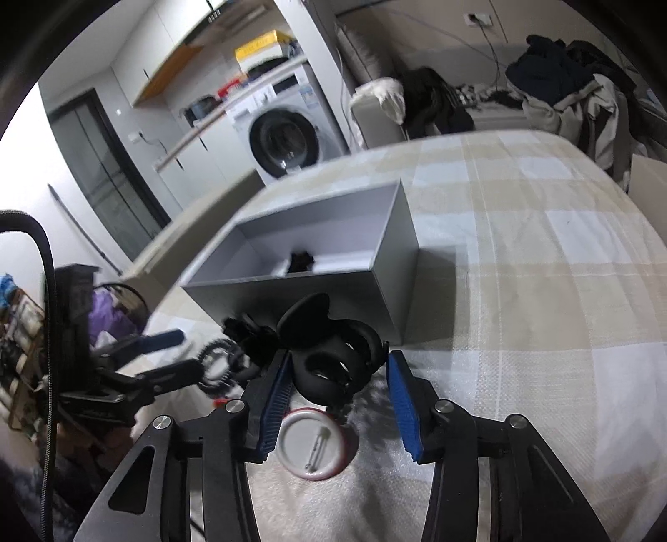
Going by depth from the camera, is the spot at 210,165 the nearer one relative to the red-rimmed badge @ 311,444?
No.

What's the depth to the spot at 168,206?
Approximately 1969 mm.

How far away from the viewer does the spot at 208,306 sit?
Approximately 214 mm.

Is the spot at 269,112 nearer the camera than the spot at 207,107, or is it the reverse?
The spot at 269,112.

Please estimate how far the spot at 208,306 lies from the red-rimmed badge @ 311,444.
Approximately 156 mm.

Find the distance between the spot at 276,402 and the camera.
Approximately 84 mm.

